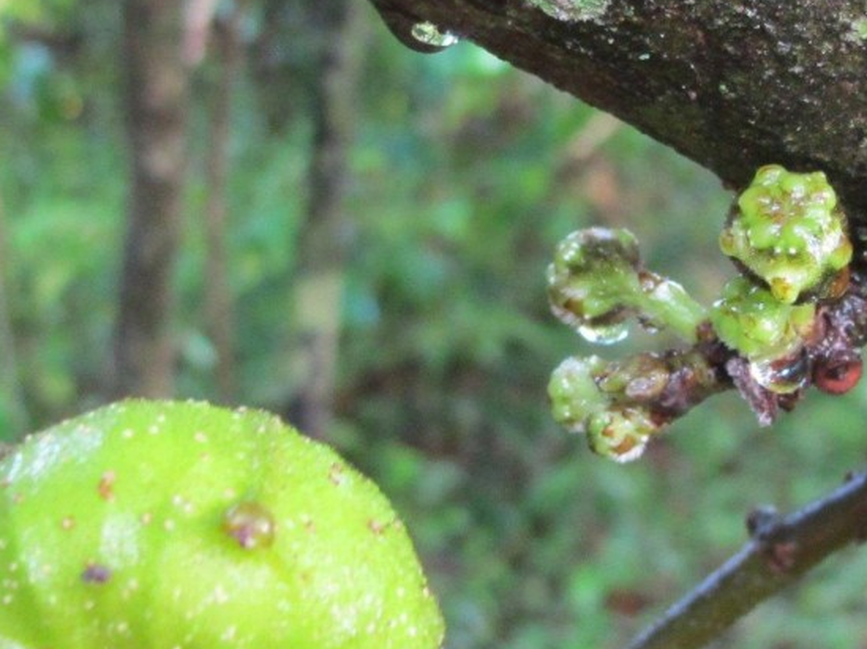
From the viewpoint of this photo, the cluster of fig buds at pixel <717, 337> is 153 mm away.
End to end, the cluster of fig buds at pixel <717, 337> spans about 21 mm.
